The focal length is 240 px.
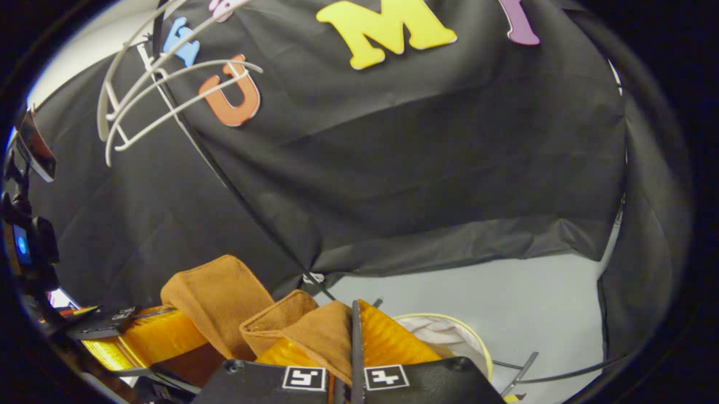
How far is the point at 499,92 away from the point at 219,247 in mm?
1224

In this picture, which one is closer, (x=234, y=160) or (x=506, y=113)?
(x=506, y=113)

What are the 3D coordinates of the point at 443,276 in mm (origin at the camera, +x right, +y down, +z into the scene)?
(457, 447, 1123)

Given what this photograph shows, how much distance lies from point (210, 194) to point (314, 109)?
1.728ft

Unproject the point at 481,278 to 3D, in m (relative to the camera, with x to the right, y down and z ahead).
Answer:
(0.639, 0.437, 1.021)

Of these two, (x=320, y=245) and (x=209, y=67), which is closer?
(x=209, y=67)

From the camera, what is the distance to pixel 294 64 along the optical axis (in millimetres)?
642

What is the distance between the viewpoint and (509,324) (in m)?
0.73

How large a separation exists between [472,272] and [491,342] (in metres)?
0.46

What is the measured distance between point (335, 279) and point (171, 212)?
39.96 inches

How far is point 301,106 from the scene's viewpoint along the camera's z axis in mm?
737

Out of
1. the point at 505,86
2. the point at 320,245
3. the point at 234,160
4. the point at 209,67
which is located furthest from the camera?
the point at 320,245

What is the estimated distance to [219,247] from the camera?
80.3 centimetres

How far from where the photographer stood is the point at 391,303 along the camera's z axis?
3.591ft

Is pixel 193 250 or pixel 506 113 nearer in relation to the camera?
pixel 506 113

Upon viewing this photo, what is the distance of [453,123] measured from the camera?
0.69m

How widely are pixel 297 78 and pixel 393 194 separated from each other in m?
0.61

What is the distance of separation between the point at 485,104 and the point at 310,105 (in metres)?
0.59

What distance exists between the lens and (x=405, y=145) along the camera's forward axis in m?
0.77

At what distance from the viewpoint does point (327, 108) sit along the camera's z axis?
28.64 inches

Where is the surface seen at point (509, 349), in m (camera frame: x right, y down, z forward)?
(0.644, 0.679, 0.620)

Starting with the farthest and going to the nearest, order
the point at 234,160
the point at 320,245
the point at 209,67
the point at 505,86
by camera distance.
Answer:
the point at 320,245
the point at 234,160
the point at 209,67
the point at 505,86

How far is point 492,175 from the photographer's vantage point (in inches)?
31.18
